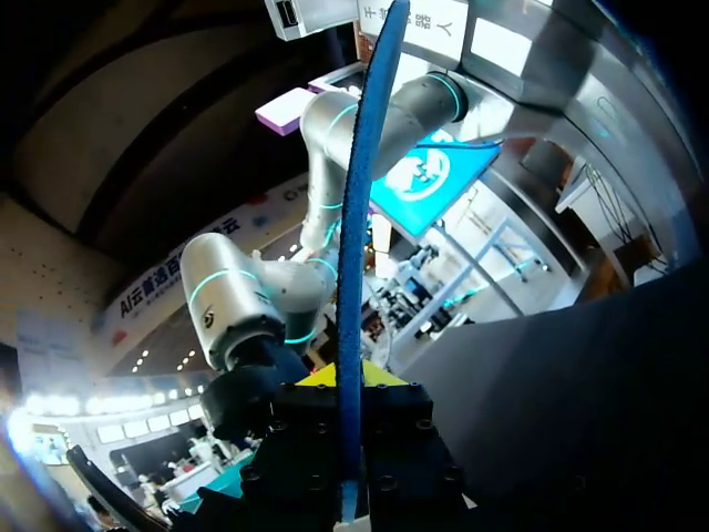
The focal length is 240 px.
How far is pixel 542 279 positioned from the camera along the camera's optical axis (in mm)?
1896

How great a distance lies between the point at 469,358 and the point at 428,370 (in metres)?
0.206

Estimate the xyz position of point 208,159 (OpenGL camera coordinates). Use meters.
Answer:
(-3.081, 2.405, -3.904)

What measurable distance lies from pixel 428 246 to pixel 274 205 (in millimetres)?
4384

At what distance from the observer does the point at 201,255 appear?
0.254 metres

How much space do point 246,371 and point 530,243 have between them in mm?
2690

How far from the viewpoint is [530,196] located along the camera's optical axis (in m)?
1.298

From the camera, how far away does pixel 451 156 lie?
1.441 metres

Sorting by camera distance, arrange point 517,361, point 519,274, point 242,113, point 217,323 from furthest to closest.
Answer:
point 242,113, point 519,274, point 517,361, point 217,323

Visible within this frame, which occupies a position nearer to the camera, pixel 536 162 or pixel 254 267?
pixel 254 267

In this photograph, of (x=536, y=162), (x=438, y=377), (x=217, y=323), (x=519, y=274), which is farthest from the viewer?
(x=519, y=274)

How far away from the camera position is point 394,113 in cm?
31.2

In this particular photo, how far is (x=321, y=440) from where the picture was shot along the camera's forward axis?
6.1cm

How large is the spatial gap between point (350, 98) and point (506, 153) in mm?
1685

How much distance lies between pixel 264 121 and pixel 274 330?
262.9 cm

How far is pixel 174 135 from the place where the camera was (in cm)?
288.4

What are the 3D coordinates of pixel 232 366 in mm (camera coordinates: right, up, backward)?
(-115, -90, -189)

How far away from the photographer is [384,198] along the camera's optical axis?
1535 mm

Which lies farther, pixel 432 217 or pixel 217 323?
pixel 432 217

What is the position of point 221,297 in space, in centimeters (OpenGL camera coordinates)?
(-13.5, -2.7, -21.2)

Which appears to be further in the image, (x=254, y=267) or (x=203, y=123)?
(x=203, y=123)

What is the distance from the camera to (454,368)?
0.489 meters

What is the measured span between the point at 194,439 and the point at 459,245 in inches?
241.36
